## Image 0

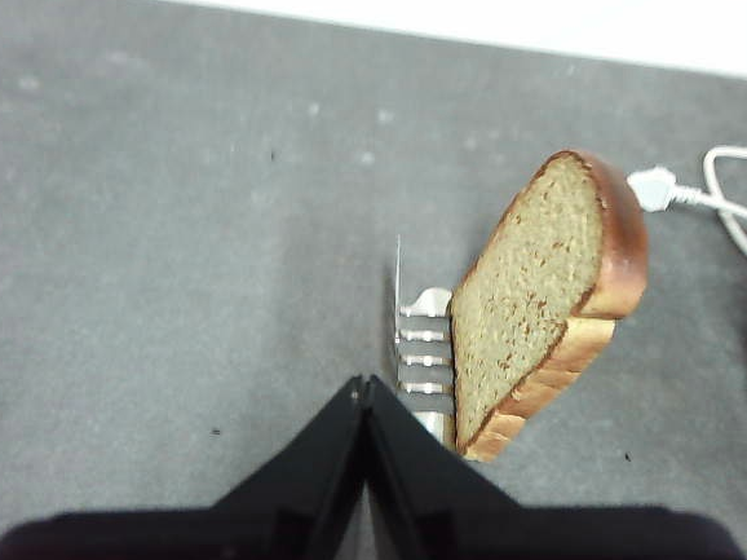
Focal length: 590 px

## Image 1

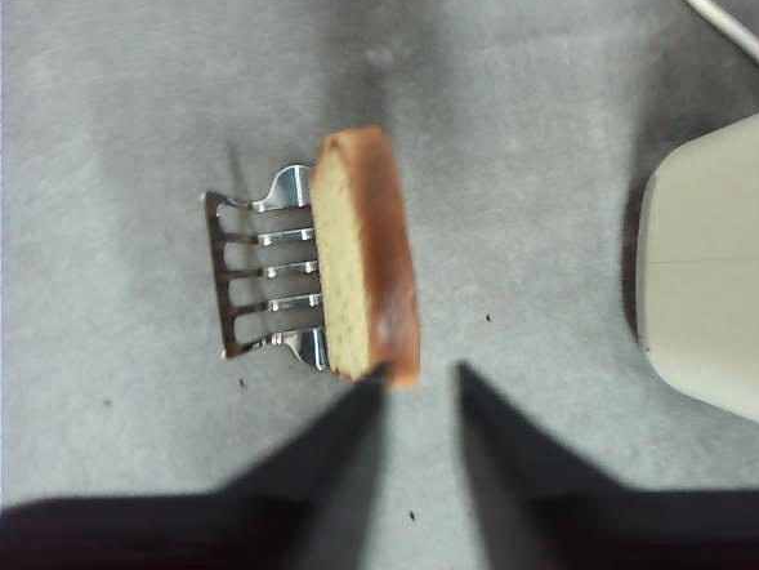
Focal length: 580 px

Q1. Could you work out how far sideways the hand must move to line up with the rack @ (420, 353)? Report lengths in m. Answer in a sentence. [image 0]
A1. For the fingers to line up with the rack @ (420, 353), the hand should shift 0.034m to the right.

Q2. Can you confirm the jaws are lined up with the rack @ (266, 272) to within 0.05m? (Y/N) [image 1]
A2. N.

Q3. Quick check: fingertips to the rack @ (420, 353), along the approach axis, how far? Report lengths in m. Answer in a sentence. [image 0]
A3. Counting only the direction the gripper points, the rack @ (420, 353) is ahead of the jaw tips by 0.195m.

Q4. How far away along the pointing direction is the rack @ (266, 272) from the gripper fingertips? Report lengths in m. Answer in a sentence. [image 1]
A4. The gripper's remaining advance to be level with the rack @ (266, 272) is 0.202m.

